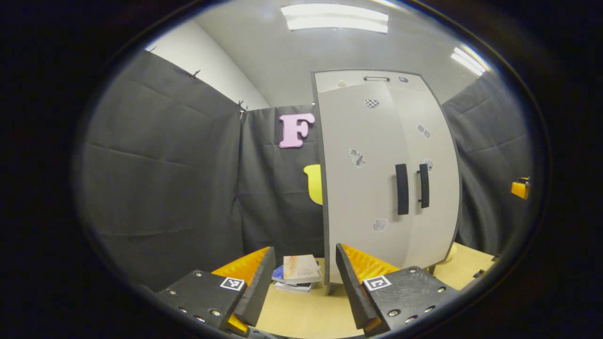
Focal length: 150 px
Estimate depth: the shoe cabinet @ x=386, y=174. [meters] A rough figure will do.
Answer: Its depth is about 0.34 m.
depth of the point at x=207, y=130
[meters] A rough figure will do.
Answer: It's roughly 0.86 m from the lens.
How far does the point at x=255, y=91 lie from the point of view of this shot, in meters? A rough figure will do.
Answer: I'd say 2.11 m.
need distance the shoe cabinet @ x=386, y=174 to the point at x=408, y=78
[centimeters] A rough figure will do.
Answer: ~50 cm
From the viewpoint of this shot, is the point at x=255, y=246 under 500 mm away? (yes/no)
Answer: No.
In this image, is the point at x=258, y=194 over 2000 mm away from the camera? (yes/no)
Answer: No.
